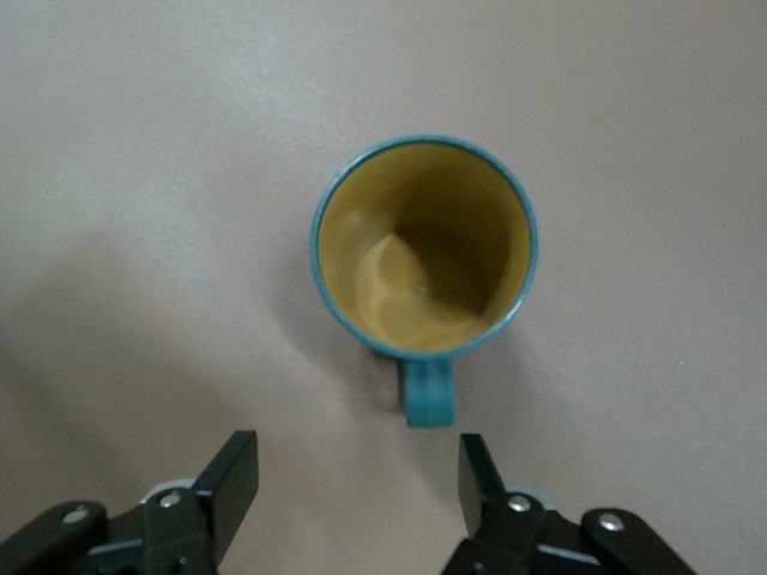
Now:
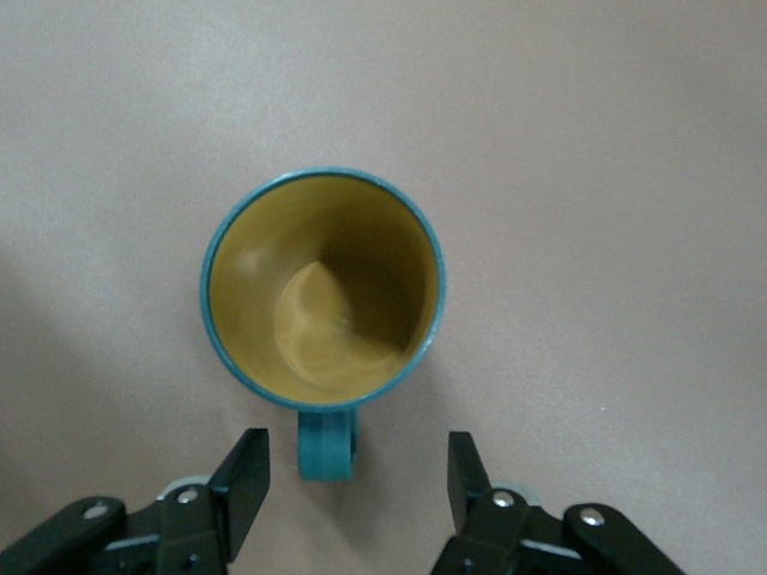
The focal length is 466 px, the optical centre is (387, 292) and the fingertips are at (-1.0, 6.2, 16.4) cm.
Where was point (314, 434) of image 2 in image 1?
[420, 383]
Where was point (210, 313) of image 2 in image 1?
[320, 275]
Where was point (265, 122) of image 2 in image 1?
[333, 106]
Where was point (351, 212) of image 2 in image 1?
[434, 180]
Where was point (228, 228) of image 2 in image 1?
[331, 196]
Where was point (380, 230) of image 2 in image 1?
[460, 197]
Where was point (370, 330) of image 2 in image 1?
[448, 296]
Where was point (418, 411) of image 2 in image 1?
[497, 371]
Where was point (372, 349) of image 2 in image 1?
[450, 314]
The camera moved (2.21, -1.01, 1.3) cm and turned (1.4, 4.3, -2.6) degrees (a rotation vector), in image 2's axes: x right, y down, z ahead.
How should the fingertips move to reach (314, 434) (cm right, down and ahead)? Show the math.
In image 1: (420, 383)
Lens distortion: small
Without the rotation = (420, 383) rotated by (-1.4, -4.3, 2.6) degrees = (381, 395)
Parallax in x = 381 - 314 = 67 px
Pixels from centre = 381 - 387 = -6 px
Depth = (focal length · move right - pixels from centre · move ahead) / parallax = (466 · 2.21 - (-6) · 1.3) / 67 = (1029.86 - (-7.8)) / 67 = 1037.66 / 67 = 15.5 cm
Right of the camera = (x - centre x) · depth / focal length = (314 - 387) · 15.5 / 466 = -2.4 cm
Down from the camera = (y - centre y) · depth / focal length = (434 - 292) · 15.5 / 466 = 4.7 cm
From the fingertips = (right, down, depth) - fingertips = (-2.4, 4.7, 15.5) - (-1.0, 6.2, 16.4) = (-1.4, -1.5, -0.9) cm
Between the fingers? maybe
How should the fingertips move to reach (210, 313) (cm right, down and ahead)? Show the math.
In image 1: (320, 275)
Lens distortion: small
Without the rotation = (320, 275) rotated by (-1.4, -4.3, 2.6) degrees = (285, 282)
Parallax in x = 285 - 210 = 75 px
Pixels from centre = 285 - 387 = -102 px
Depth = (focal length · move right - pixels from centre · move ahead) / parallax = (466 · 2.21 - (-102) · 1.3) / 75 = (1029.86 - (-132.6)) / 75 = 1162.46 / 75 = 15.5 cm
Right of the camera = (x - centre x) · depth / focal length = (210 - 387) · 15.5 / 466 = -5.9 cm
Down from the camera = (y - centre y) · depth / focal length = (313 - 292) · 15.5 / 466 = 0.7 cm
From the fingertips = (right, down, depth) - fingertips = (-5.9, 0.7, 15.5) - (-1.0, 6.2, 16.4) = (-4.9, -5.5, -0.9) cm
Between the fingers? no
